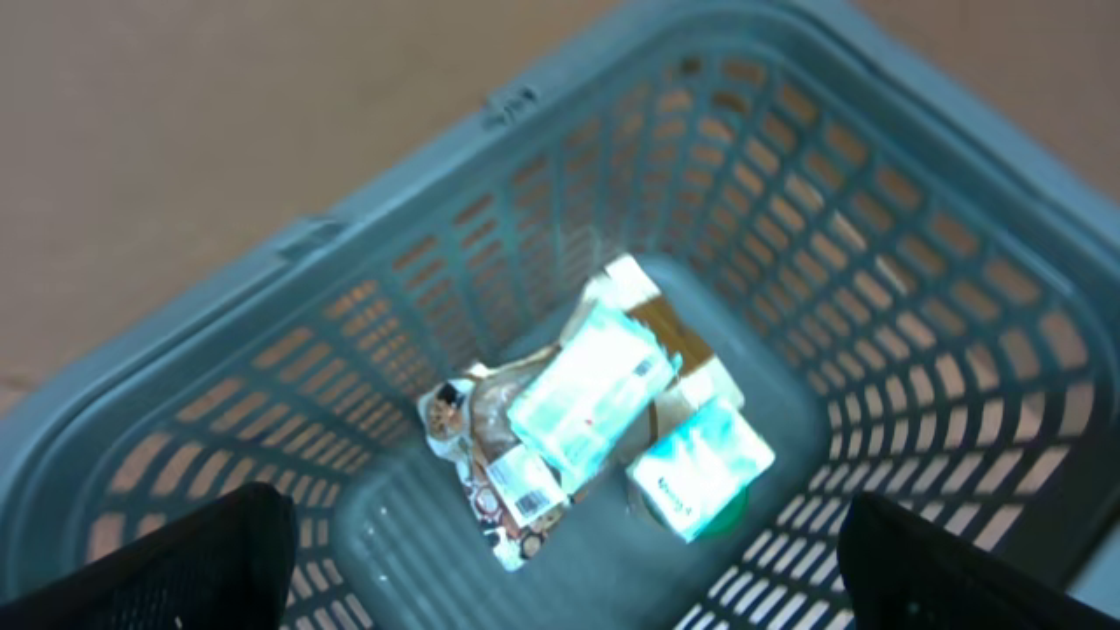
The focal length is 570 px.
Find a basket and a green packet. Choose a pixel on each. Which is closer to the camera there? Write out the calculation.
Basket: pixel (877, 247), depth ≈ 32.5 cm
Green packet: pixel (573, 412), depth ≈ 40.0 cm
Compare the depths: 32.5 < 40.0
Closer: basket
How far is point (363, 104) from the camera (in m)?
0.547
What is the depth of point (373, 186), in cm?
24.5
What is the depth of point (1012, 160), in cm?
24.7
